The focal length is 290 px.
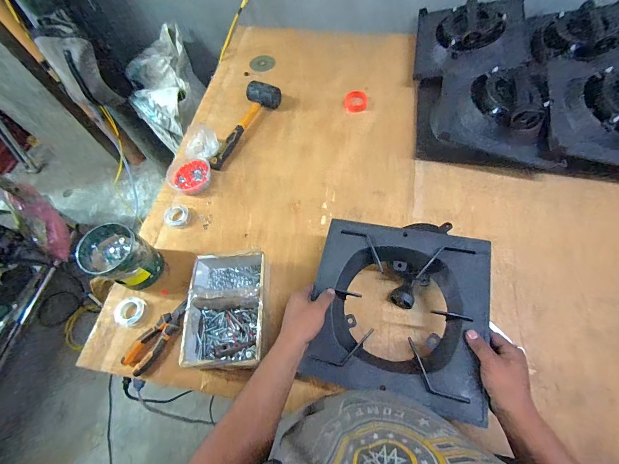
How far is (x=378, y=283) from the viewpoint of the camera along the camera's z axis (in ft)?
2.10

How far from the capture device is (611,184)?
0.74 metres

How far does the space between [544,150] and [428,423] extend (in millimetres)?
709

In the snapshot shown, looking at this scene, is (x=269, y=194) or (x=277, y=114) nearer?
(x=269, y=194)

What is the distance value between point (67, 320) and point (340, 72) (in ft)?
5.47

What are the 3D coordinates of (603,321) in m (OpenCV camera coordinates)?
(0.607, 0.186, 0.603)

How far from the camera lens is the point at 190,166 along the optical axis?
2.639 feet

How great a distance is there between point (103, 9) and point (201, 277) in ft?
3.64

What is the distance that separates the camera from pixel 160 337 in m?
0.61

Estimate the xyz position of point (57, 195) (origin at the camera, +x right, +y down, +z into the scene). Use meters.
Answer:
(-1.557, -0.223, 1.798)

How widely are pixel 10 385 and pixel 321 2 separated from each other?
1927 mm

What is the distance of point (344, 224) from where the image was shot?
602 mm

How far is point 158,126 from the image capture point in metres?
1.25

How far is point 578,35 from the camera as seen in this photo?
80.9 cm

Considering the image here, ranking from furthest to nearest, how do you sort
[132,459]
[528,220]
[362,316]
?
[132,459] > [528,220] > [362,316]

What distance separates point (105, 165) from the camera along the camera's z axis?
1914 mm

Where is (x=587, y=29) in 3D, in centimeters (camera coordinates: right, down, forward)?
(76.7, -56.1, 80.6)

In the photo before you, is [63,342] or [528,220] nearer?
[528,220]

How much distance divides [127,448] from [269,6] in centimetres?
180.0

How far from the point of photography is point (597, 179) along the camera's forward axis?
2.469 ft

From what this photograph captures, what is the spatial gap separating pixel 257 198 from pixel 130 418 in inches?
46.45

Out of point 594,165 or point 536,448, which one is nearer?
point 536,448

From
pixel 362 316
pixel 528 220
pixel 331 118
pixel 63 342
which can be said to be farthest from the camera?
pixel 63 342
